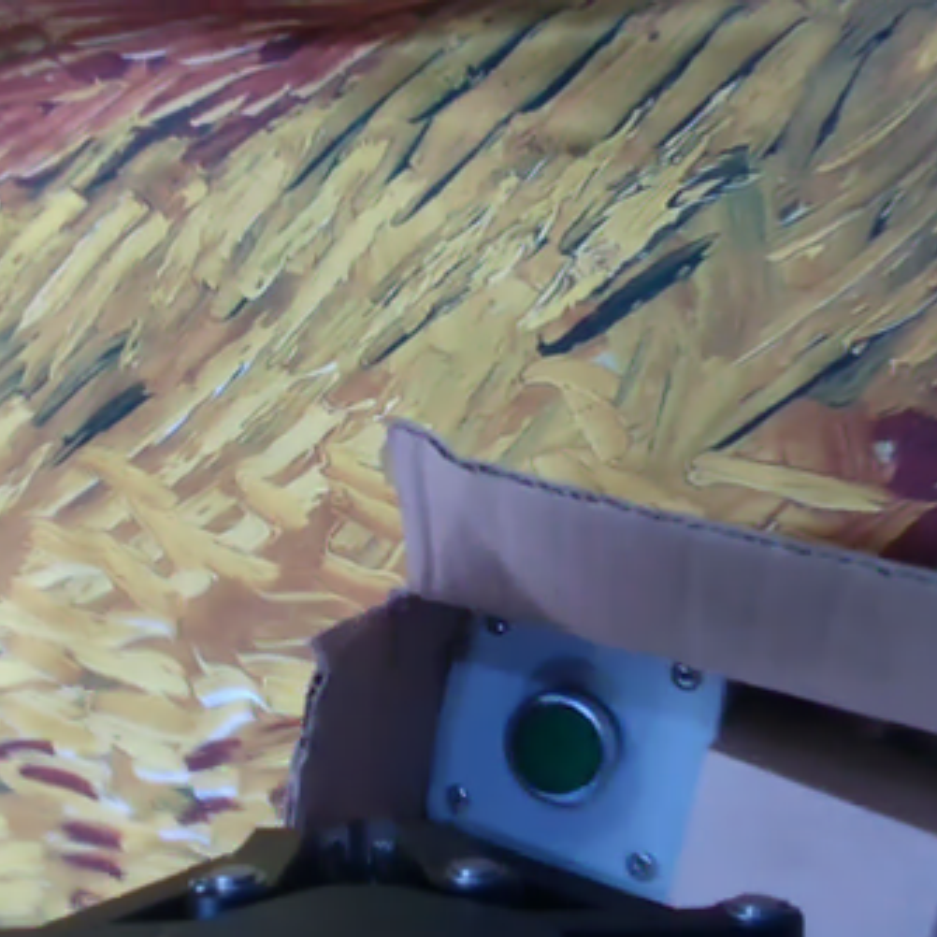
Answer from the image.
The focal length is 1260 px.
| grip width for the green button at x=556, y=739 | 3 centimeters |
